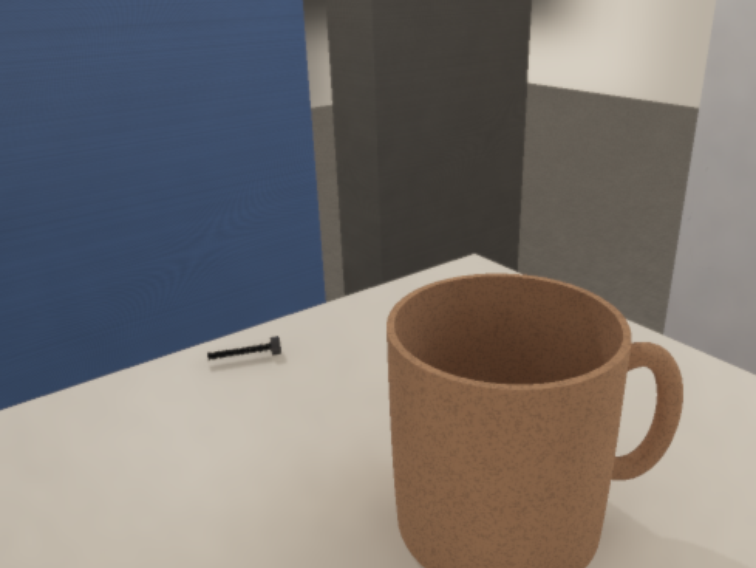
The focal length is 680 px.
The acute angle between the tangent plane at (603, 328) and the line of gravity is 0 deg.
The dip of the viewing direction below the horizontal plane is 25 deg.
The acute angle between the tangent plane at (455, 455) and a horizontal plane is 90 deg.
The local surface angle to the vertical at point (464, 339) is 0 deg.
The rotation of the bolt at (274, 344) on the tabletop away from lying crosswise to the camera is 14 deg.
